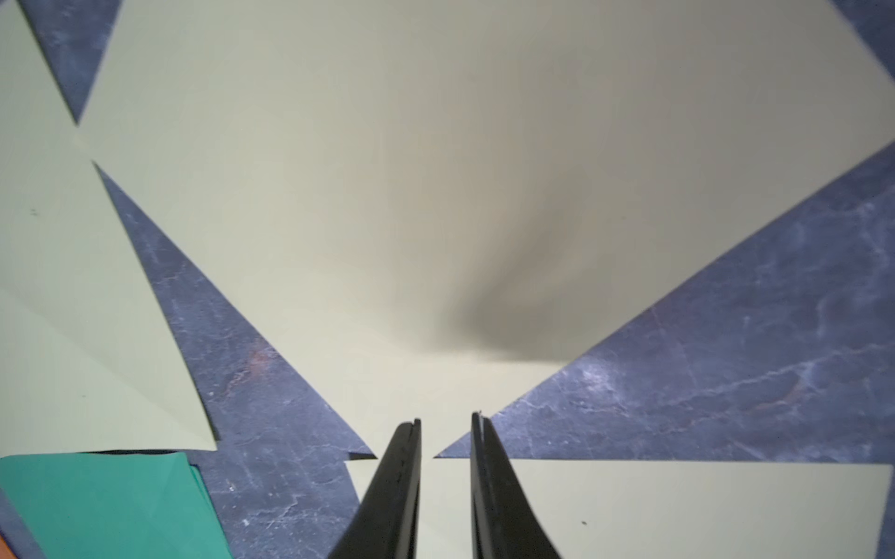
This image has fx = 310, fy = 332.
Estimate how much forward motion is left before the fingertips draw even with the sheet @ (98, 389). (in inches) 2.4 inches
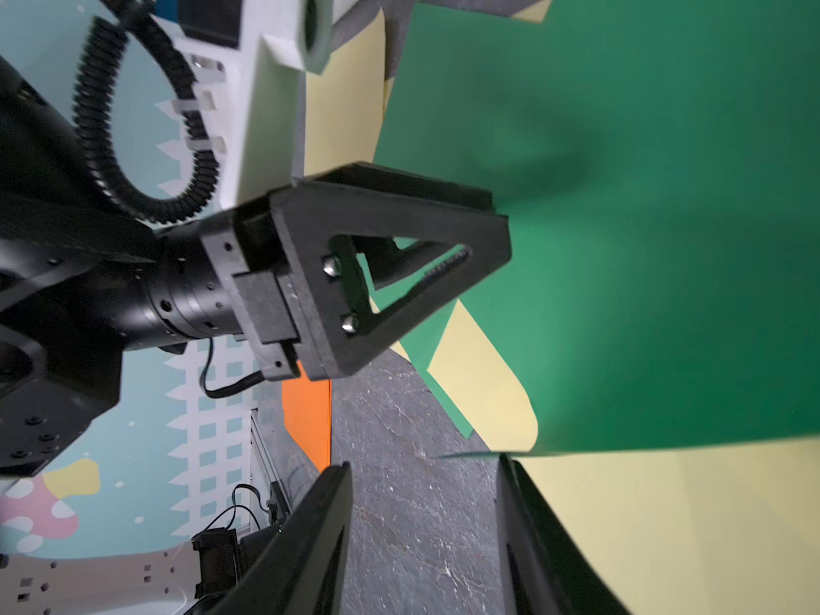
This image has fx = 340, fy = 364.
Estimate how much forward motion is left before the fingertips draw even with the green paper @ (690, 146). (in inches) 2.5 inches
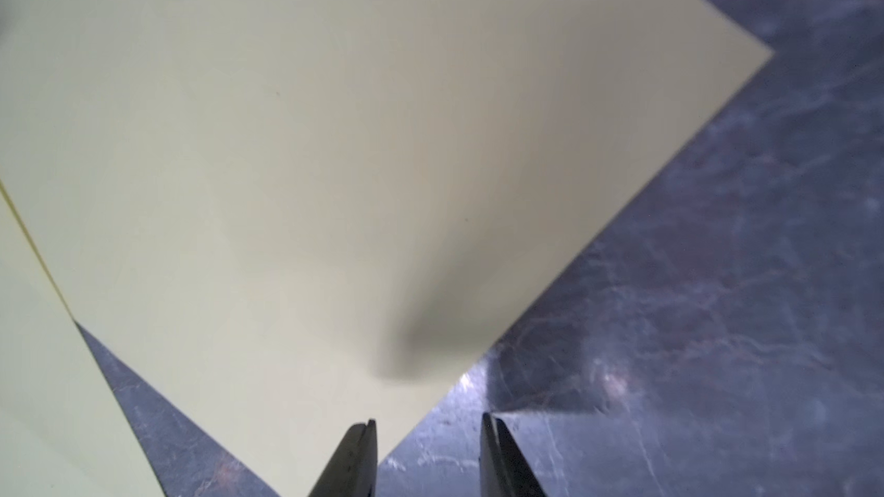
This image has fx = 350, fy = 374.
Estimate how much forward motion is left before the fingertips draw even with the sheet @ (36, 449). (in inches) 2.1 inches
